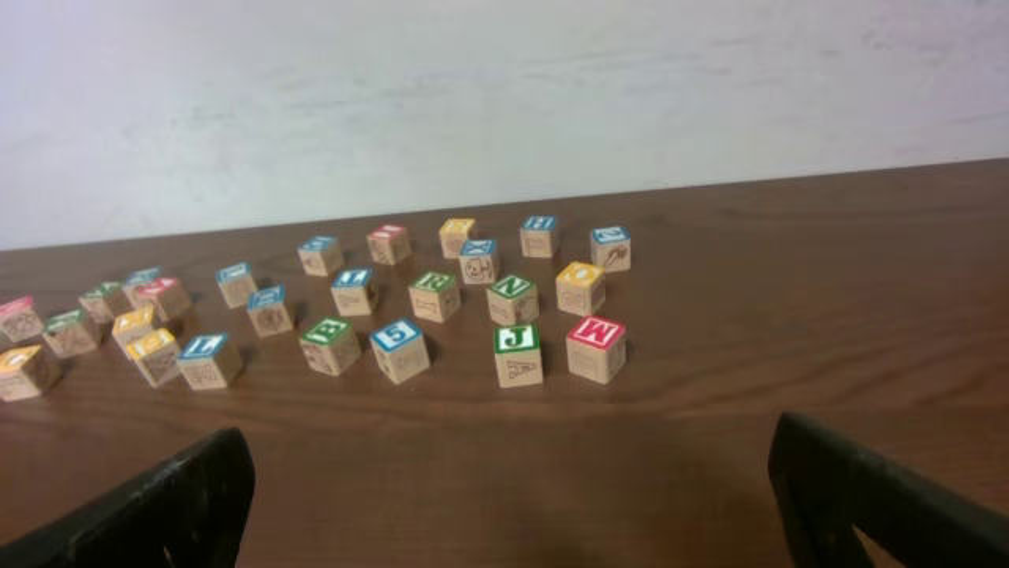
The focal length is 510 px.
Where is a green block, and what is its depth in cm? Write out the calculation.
Pixel: (516, 338)
Endpoints: (495, 339), (538, 339)
Size in the image = 538 - 495 = 43 px
True size ≈ 2.8 cm
Distance from the camera = focal length * true size / size in the image = 510 * 2.8 / 43 = 33.2 cm
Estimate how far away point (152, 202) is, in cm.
64.9
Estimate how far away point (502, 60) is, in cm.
53.3
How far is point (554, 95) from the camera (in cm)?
54.8
